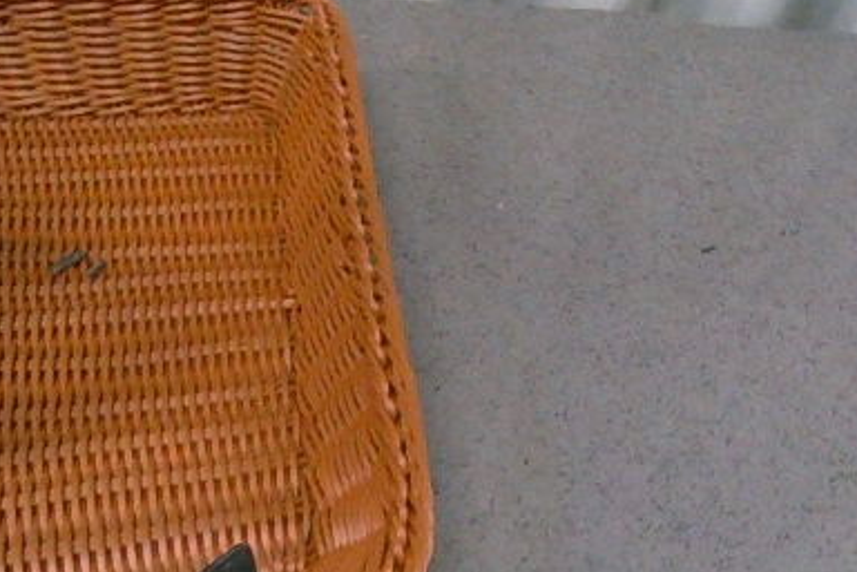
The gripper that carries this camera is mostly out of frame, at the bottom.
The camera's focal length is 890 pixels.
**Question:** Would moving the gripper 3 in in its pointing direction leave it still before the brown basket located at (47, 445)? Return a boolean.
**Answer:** true

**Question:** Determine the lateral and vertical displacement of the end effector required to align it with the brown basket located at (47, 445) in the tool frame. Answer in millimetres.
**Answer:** You'd move 194 mm left and 123 mm down.

